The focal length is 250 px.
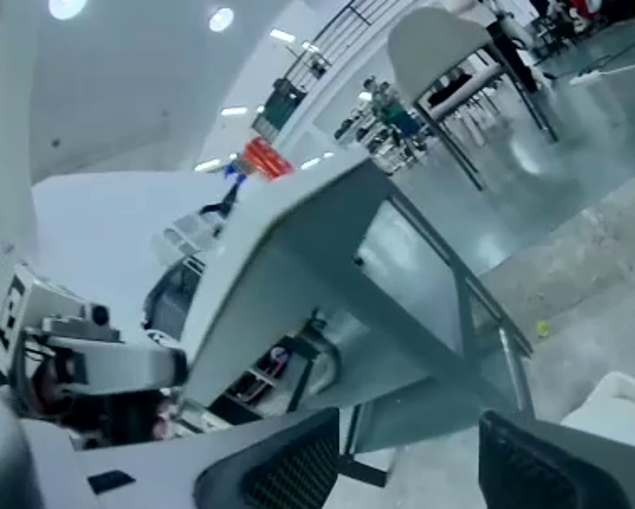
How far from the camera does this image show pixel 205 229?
362.8 cm

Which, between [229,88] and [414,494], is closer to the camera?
[414,494]

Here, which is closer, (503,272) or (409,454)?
(503,272)

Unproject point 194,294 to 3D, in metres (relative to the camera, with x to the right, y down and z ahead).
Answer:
(-0.862, 0.256, 1.782)

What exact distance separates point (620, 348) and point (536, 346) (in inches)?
10.50

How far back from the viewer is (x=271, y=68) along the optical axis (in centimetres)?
615.2

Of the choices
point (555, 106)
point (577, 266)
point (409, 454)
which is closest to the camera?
point (577, 266)

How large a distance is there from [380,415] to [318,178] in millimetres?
854

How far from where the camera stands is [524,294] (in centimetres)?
58.7

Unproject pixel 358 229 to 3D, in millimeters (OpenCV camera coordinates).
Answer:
(52, -34, 332)

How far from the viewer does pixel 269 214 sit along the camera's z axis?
0.234m

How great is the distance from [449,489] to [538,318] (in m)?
0.639

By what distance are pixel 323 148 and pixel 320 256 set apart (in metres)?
6.928

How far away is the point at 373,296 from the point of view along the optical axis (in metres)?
0.274

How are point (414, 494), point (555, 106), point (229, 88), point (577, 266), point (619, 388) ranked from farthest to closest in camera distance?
point (229, 88) → point (555, 106) → point (414, 494) → point (577, 266) → point (619, 388)

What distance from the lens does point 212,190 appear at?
4.372 metres

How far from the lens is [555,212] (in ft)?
1.690

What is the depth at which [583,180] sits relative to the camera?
0.477 metres

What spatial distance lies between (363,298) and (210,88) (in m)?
8.022

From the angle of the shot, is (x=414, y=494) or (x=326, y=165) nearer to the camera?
(x=326, y=165)

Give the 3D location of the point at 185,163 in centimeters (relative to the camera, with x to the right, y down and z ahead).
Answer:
(-412.8, -276.4, 787.5)

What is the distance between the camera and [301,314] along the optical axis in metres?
0.282

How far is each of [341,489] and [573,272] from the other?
127.2 cm
